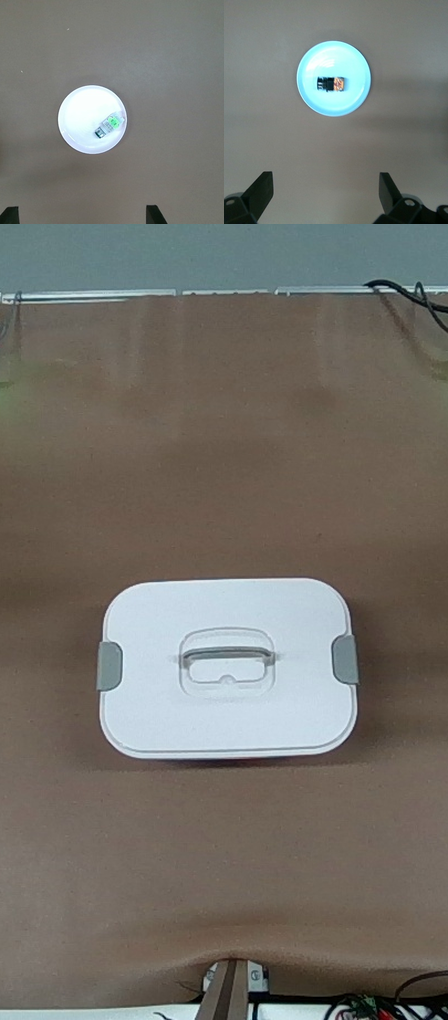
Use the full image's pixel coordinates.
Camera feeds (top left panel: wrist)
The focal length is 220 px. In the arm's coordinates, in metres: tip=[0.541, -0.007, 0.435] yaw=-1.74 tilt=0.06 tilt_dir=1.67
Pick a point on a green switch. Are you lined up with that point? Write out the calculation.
Green switch: at (109, 124)
Going straight down, the gripper lands at: (101, 132)
Offset right in the picture ≈ 0.024 m
Offset up in the picture ≈ 0.022 m
Picture right, in the arm's axes = (cos(yaw), sin(yaw)) = (cos(-1.74), sin(-1.74)) = (-0.168, -0.986)
Picture up, in the arm's axes = (-sin(yaw), cos(yaw)) = (0.986, -0.168)
Move = offset right × picture right + offset up × picture up = 0.024 × (-0.168, -0.986) + 0.022 × (0.986, -0.168) = (0.018, -0.027) m
New position = tip + move = (0.541, -0.007) + (0.018, -0.027) = (0.559, -0.034) m
Length of the move = √(0.018² + (-0.027)²) = 0.032 m
Lined up (within 0.02 m)? 0.032 ≥ 0.02, so no
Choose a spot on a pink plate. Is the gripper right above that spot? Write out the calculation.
Pink plate: at (79, 116)
Going straight down, the gripper lands at: (101, 132)
Offset right in the picture ≈ -0.059 m
Offset up in the picture ≈ 0.044 m
Picture right, in the arm's axes = (cos(yaw), sin(yaw)) = (cos(-1.74), sin(-1.74)) = (-0.168, -0.986)
Picture up, in the arm's axes = (-sin(yaw), cos(yaw)) = (0.986, -0.168)
Move = offset right × picture right + offset up × picture up = -0.059 × (-0.168, -0.986) + 0.044 × (0.986, -0.168) = (0.053, 0.051) m
New position = tip + move = (0.541, -0.007) + (0.053, 0.051) = (0.594, 0.044) m
Length of the move = √(0.053² + 0.051²) = 0.074 m
Lined up (within 0.02 m)? 0.074 ≥ 0.02, so no
